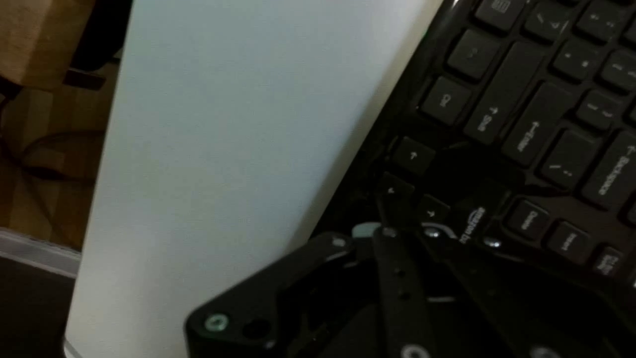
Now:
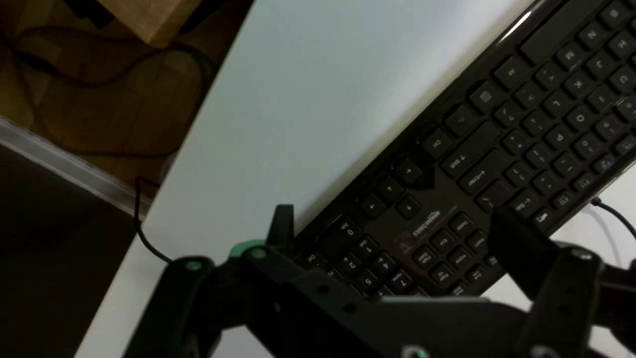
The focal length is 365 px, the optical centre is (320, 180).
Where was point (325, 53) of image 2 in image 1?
[247, 24]
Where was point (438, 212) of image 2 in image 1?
[482, 208]
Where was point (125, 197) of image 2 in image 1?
hidden
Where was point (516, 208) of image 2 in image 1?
[613, 167]
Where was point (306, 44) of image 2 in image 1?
[217, 19]
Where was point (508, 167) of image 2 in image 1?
[576, 103]
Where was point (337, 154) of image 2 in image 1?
[303, 162]
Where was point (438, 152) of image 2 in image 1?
[453, 114]
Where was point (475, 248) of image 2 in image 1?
[564, 254]
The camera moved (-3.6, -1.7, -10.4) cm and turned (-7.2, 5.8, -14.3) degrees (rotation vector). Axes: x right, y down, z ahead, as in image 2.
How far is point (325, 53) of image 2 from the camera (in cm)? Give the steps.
Match in image 1: (247, 24)
Lens distortion: small
Without the rotation = (247, 24) rotated by (7.2, -5.8, 14.3) degrees = (253, -57)
Parallax in y = -57 − 53 = -110 px
Pixels from centre = -57 − 180 = -237 px
Depth = (focal length × move down − pixels from centre × move ahead) / parallax = (365 × (-1.7) − (-237) × (-10.4)) / (-110) = (-620.5 − 2464.8) / (-110) = -3085.3 / (-110) = 28.0 cm
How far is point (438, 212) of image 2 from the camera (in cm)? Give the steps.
Match in image 1: (482, 208)
Lens distortion: small
Without the rotation = (482, 208) rotated by (7.2, -5.8, 14.3) degrees = (433, 195)
Parallax in y = 195 − 212 = -17 px
Pixels from centre = 195 − 180 = 15 px
Depth = (focal length × move down − pixels from centre × move ahead) / parallax = (365 × (-1.7) − 15 × (-10.4)) / (-17) = (-620.5 − (-156)) / (-17) = -464.5 / (-17) = 27.3 cm
